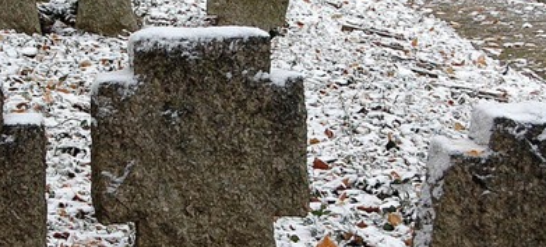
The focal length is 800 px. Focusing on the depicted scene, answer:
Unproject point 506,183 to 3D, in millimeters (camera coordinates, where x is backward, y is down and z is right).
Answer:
(-2870, 212, 823)

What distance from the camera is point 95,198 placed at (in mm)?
2844

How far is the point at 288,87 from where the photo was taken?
2.84 m

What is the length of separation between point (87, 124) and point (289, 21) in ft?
12.5

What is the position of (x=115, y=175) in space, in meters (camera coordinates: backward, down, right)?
(-2.81, 0.18, -0.56)

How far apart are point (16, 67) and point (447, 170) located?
4545 millimetres

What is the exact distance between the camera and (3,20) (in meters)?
7.49

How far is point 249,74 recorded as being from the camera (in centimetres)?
281

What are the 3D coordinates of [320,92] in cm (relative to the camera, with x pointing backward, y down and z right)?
(-650, -25, 38)

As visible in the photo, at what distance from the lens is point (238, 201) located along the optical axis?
9.65 feet

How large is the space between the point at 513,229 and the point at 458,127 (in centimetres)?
307

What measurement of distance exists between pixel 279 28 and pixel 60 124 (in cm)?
351

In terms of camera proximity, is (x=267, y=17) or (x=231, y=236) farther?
(x=267, y=17)

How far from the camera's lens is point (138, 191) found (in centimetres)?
286

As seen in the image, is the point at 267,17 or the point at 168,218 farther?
the point at 267,17

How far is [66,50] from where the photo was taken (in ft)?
23.2

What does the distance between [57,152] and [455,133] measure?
2.81 metres

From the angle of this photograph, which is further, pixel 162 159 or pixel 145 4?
pixel 145 4

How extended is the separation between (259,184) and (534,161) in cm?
98

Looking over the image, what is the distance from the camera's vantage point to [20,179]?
2725 millimetres

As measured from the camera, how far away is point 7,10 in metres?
7.47
